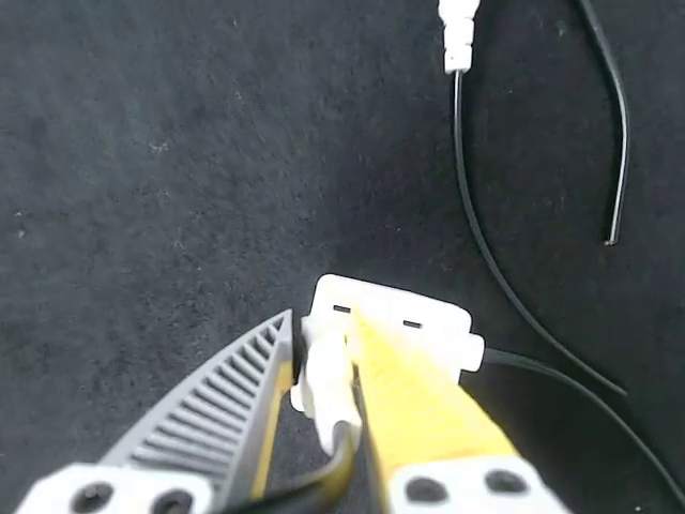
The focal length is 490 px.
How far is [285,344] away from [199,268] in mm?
63

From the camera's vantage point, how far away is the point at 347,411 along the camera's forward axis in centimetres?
10.1

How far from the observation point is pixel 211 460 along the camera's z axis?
3.16 inches

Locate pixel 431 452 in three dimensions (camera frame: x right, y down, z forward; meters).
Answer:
(0.017, 0.034, 0.082)

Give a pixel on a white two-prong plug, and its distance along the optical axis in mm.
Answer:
(326,391), 107 mm

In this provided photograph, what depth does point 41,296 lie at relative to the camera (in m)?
0.164

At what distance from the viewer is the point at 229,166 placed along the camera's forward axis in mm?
163

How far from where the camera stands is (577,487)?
6.79 inches

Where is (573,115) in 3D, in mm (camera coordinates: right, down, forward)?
(82, -46, 165)

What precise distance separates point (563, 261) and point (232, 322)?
0.378ft

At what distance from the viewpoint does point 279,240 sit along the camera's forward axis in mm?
165

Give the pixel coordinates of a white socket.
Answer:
(405,330)

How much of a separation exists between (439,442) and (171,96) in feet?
0.441

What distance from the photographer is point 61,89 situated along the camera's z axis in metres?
0.160

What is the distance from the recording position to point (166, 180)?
0.163m

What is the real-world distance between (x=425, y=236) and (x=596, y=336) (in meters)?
0.069
